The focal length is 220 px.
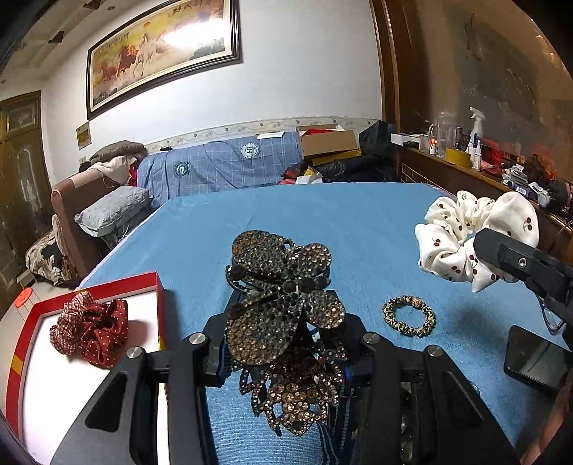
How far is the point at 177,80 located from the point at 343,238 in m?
2.093

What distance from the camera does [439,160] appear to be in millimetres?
679

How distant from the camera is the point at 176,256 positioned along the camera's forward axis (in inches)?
13.45

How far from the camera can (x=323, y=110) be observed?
157.9 cm

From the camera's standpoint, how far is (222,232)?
0.408 m

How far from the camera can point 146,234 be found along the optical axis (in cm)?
42.5

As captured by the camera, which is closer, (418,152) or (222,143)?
(418,152)

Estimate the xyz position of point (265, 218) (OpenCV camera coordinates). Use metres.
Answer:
(-0.041, -0.043, 0.449)

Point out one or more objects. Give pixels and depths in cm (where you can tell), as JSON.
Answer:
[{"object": "plaid scrunchie", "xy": [70, 318]}, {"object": "blue bedspread", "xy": [357, 222], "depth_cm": 40.8}, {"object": "red box", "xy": [158, 286], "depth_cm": 23.4}, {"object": "large rhinestone hair clip", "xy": [281, 299], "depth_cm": 6.9}, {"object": "framed horse painting", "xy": [161, 50]}, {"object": "dark red dotted scrunchie", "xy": [106, 331], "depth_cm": 15.1}]

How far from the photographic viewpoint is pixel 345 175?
1.210 metres

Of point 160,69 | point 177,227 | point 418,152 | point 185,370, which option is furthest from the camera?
point 160,69

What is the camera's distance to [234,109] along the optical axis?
1599mm

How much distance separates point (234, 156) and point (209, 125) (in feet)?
1.617

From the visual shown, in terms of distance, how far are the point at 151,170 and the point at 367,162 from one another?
170.8 centimetres

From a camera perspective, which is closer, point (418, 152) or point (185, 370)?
point (185, 370)

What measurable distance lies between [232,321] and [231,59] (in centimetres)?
205.1

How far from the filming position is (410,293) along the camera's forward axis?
23.6cm

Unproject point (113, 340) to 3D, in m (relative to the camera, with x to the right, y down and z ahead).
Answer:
(-0.169, 0.100, 0.150)
